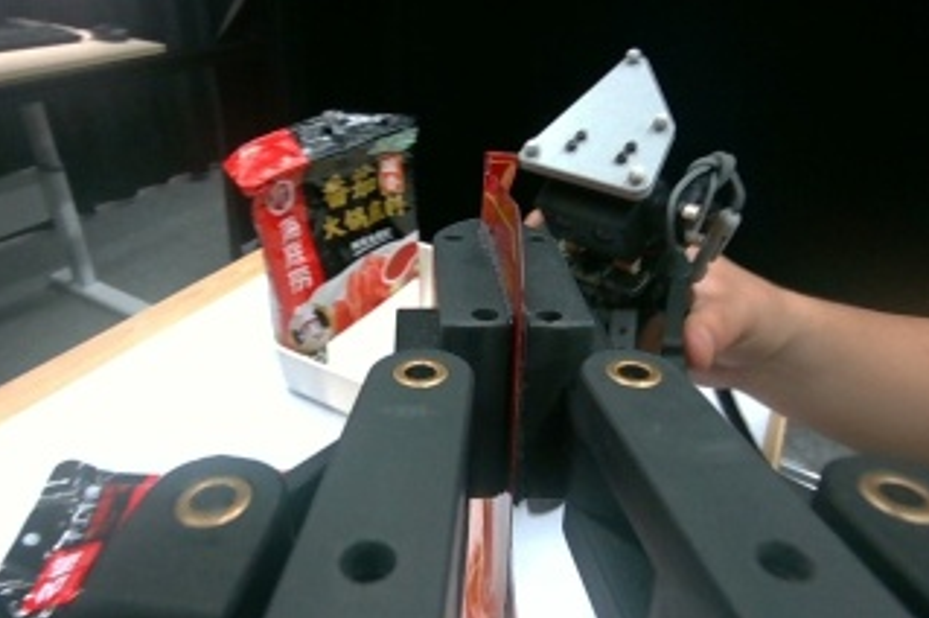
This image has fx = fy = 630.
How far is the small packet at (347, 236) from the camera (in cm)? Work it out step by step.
Actual size ≈ 15.4 cm
Opposite edges: (312, 119), (369, 309)
Apparent size = √((369 - 312)² + (309 - 119)²) = 198 px
Distance from the camera = focal length · actual size / apparent size = 630 · 15.4 / 198 = 49.0 cm
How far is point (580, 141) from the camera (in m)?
0.264
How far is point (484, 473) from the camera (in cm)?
9.3
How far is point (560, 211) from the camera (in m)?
0.269
